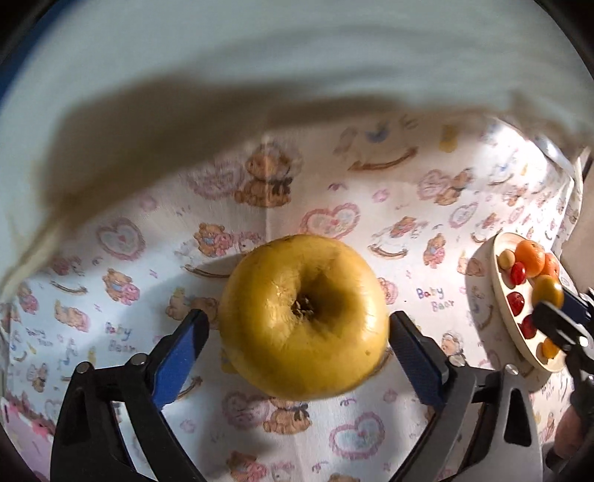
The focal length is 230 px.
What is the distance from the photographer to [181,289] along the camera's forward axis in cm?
14.3

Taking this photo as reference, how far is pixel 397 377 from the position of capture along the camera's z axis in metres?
0.13

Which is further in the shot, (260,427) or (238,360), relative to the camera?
(260,427)

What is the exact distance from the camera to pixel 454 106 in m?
0.09

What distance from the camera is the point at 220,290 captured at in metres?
0.15

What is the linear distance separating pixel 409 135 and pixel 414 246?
105 millimetres

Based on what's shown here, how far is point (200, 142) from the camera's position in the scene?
0.09 m

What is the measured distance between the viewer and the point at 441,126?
0.09 meters

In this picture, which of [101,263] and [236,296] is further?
[101,263]

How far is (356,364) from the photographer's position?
77 mm

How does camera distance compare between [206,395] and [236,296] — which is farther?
[206,395]

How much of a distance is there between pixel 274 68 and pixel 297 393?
0.13m

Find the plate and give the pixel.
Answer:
(523, 342)

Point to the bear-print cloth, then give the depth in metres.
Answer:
(371, 229), 0.148 metres

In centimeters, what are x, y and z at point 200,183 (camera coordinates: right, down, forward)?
(-4.7, -3.1, 10.1)

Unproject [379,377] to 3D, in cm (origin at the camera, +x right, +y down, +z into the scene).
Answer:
(5.6, 8.7, 12.7)

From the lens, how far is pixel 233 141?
0.294ft

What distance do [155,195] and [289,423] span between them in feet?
0.49

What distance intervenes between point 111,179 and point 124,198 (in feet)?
0.04

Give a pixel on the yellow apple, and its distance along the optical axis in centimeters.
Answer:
[302,317], 8.7 centimeters
